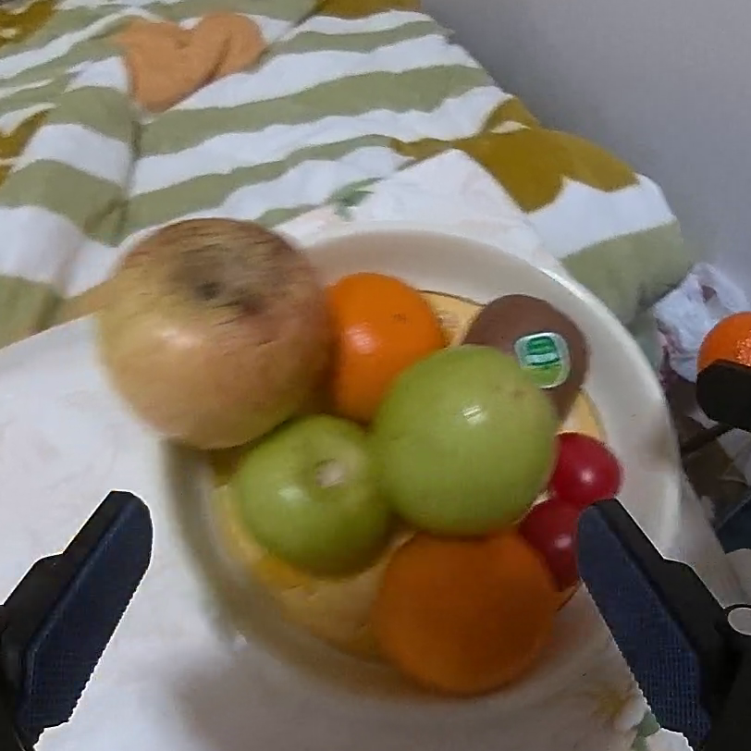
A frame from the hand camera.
(1) Which object lies further away from the lens, the white fruit bowl or the green apple near (x=464, y=426)? Answer in JSON.
Solution: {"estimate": "white fruit bowl"}
(2) Does the green apple near (x=464, y=426) surpass 0.8 inches in width? Answer in JSON.
Solution: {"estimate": true}
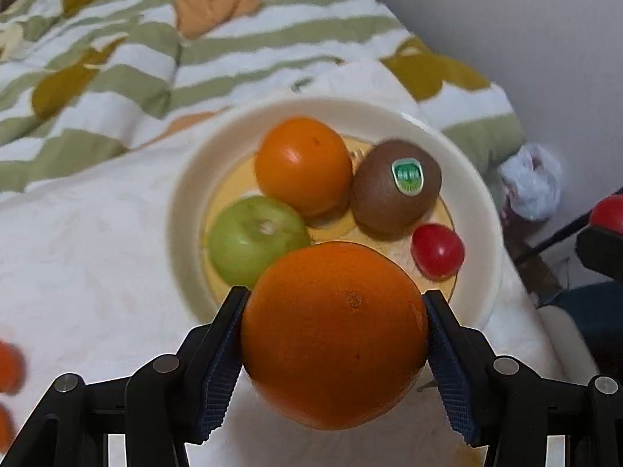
(3) Which object lies further away from the lens, the large orange near (x=335, y=321) or the plate near (x=464, y=203)? Answer in JSON.
Solution: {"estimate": "plate"}
(4) Does the tomato near (x=438, y=253) surpass 2 inches in width? Answer in JSON.
Solution: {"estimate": false}
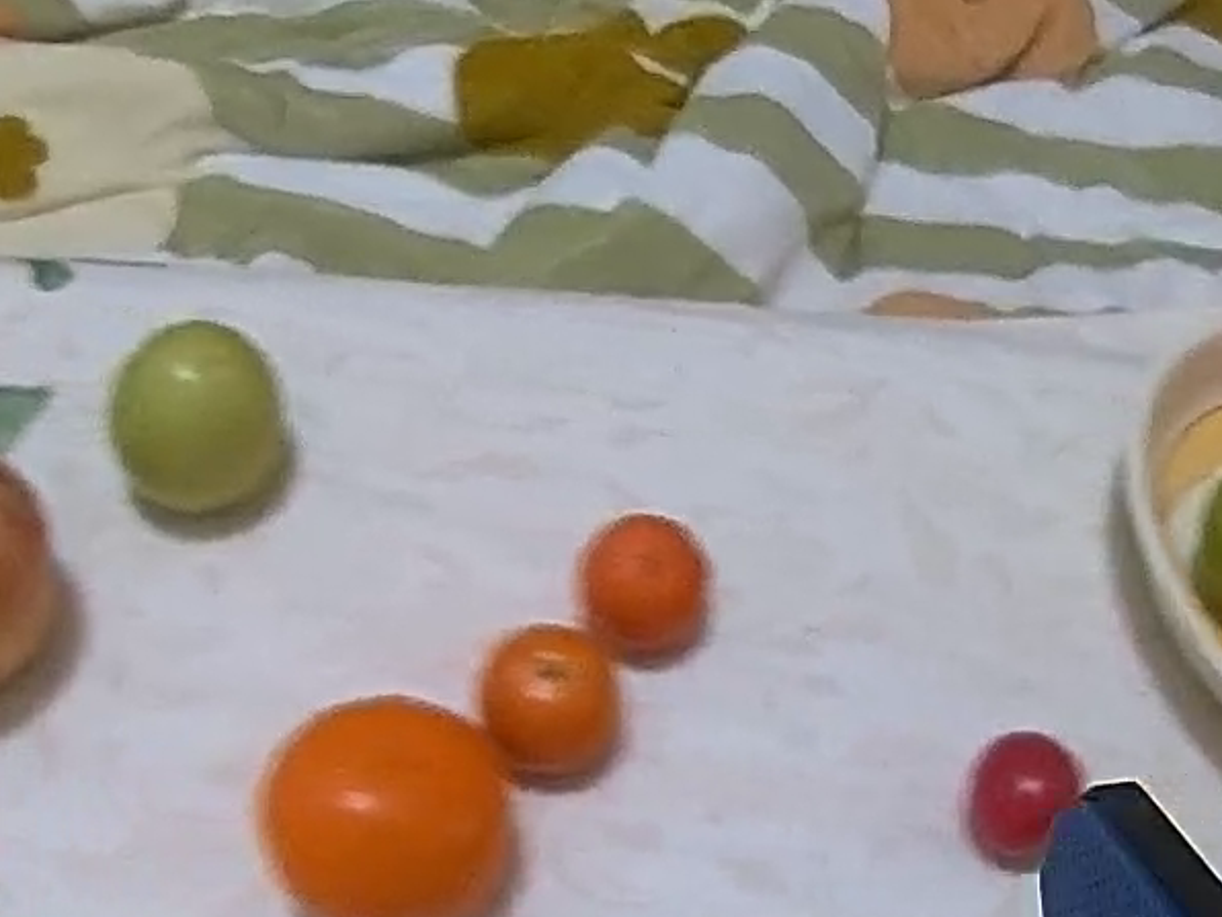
(5) Which object lies further away from the lens, the green apple near (x=193, y=403) or the large orange near (x=386, y=829)? Answer in JSON.
Solution: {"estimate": "green apple"}
